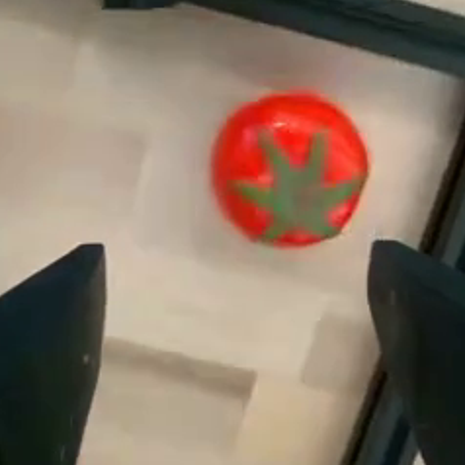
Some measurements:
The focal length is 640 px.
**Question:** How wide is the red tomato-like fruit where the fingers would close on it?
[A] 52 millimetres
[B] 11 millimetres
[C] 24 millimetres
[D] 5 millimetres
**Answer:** [A]

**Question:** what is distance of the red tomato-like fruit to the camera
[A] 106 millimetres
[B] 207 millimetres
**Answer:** [B]

